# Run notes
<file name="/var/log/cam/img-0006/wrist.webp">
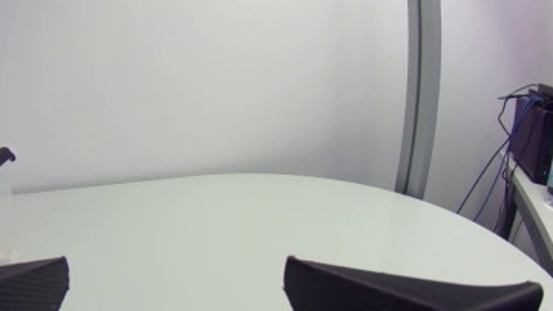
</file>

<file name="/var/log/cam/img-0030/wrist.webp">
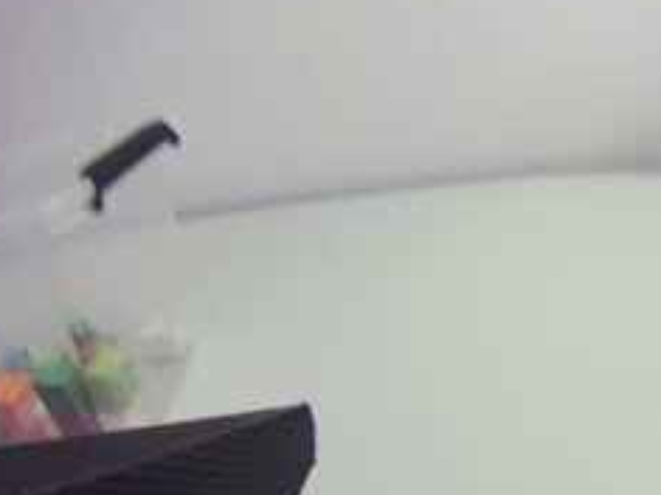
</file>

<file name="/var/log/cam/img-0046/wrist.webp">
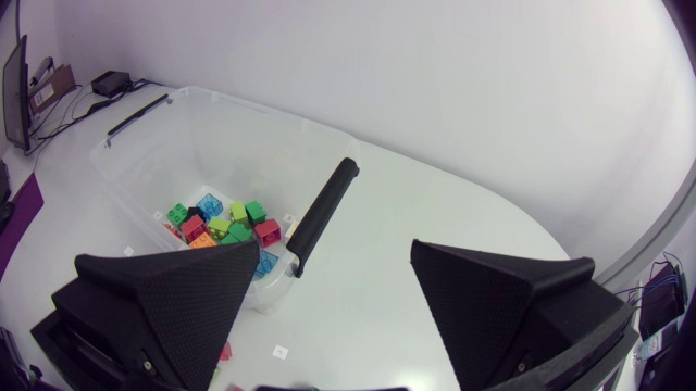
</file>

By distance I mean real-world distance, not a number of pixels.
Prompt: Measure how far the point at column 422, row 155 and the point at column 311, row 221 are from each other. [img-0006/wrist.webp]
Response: 28.2 centimeters

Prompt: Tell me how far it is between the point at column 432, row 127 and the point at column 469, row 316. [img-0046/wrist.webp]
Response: 49.7 centimeters

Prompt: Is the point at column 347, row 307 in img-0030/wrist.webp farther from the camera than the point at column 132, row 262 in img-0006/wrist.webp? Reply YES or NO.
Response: YES

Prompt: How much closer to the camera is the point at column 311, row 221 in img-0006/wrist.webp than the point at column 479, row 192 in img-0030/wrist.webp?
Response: 11.7 centimeters

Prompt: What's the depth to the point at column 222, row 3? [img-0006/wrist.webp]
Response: 68.2 centimeters

